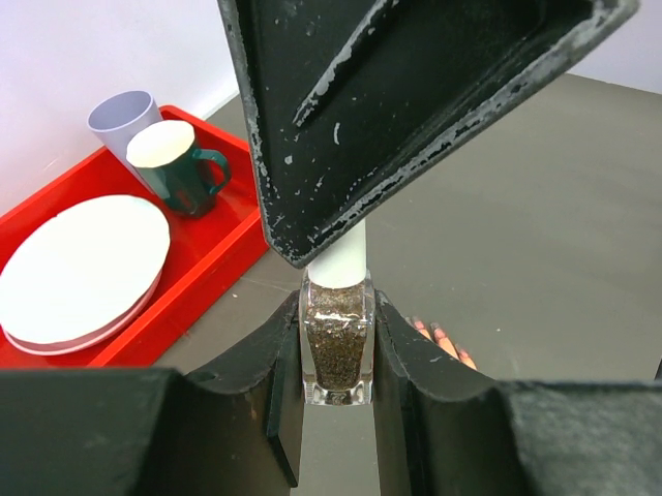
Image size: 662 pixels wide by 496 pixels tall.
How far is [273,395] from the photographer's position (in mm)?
74

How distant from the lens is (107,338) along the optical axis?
44.4 centimetres

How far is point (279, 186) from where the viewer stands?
0.091m

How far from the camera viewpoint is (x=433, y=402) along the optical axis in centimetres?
4.4

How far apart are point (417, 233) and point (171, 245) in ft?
1.055

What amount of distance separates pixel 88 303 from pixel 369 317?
1.519 feet

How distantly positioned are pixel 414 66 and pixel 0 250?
624mm

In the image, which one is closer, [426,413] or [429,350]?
[426,413]

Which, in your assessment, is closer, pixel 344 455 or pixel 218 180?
pixel 344 455

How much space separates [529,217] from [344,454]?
1.115ft

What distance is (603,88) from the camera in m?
0.603

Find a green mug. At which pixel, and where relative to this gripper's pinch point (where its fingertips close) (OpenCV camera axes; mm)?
[178,173], offset (-188, -109, 329)

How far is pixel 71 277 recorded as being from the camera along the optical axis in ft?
1.614

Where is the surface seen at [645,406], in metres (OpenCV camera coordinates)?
(0.024, 0.012, 0.031)

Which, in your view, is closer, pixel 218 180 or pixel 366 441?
pixel 366 441

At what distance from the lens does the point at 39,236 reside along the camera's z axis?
515 mm

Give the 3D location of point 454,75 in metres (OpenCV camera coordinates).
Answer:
(0.020, -0.029, 0.067)

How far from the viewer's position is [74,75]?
0.533 metres
